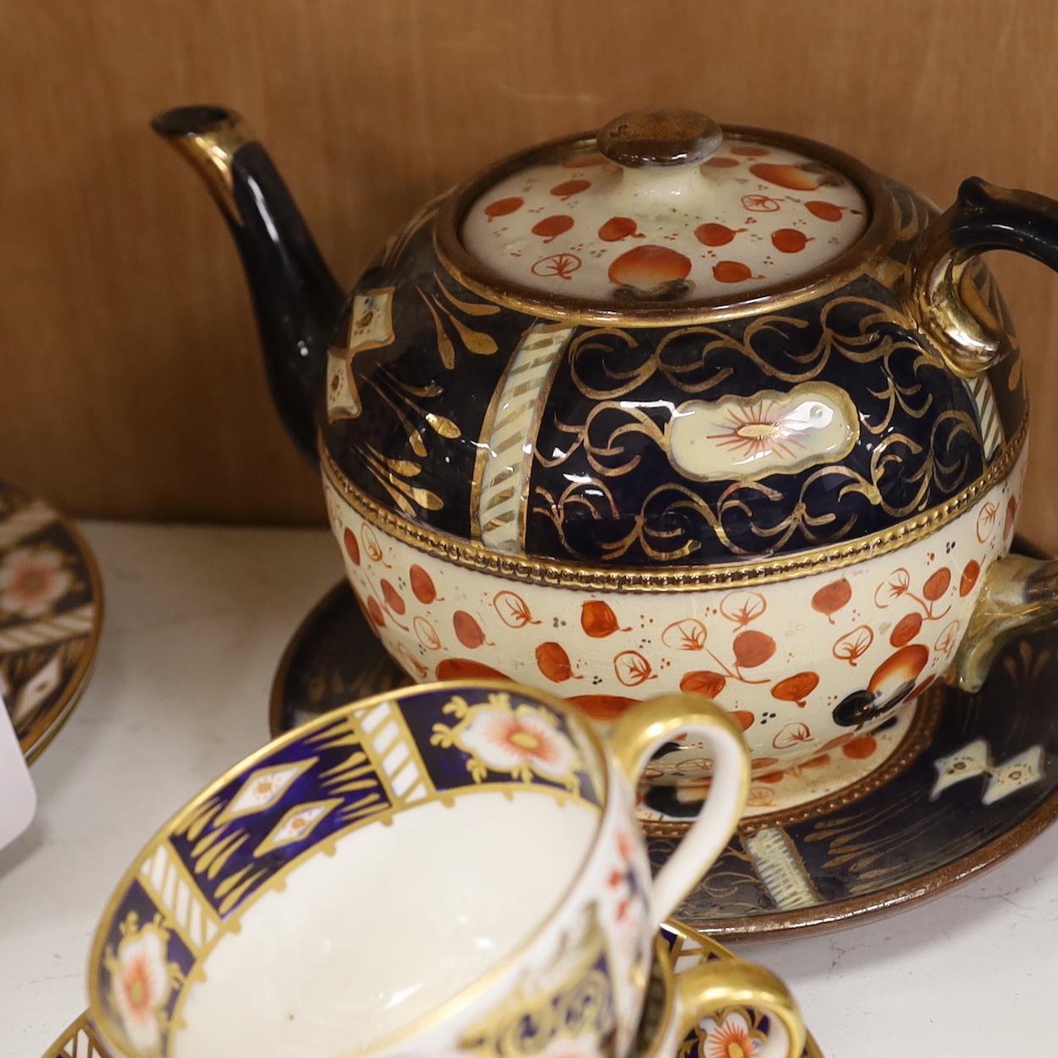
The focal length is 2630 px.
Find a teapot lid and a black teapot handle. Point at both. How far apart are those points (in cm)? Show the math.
Teapot lid: at (663, 214), depth ~ 58.0 cm
Black teapot handle: at (990, 342), depth ~ 57.7 cm
Gap in the image plane ~ 7.7 cm
Depth gap = 58.0 - 57.7 = 0.3 cm
Total distance = sqrt(gap in the image plane**2 + depth gap**2) = sqrt(7.7**2 + 0.3**2) = 7.7 cm
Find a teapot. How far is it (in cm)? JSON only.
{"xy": [696, 429], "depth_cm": 54.8}
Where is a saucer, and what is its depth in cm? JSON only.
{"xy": [867, 822], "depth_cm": 61.0}
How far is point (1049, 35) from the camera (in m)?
0.650
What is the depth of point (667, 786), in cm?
62.0
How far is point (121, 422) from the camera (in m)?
0.759
